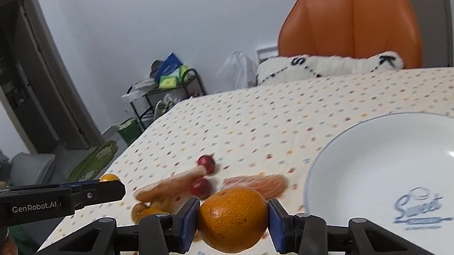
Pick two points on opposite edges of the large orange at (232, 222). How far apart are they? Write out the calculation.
Actual size ≈ 3.4 cm
Opposite edges: (232, 187), (232, 253)
Size in the image = 253 - 187 = 66 px
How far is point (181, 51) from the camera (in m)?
1.91
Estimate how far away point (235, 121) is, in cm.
43.5
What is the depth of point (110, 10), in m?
1.86
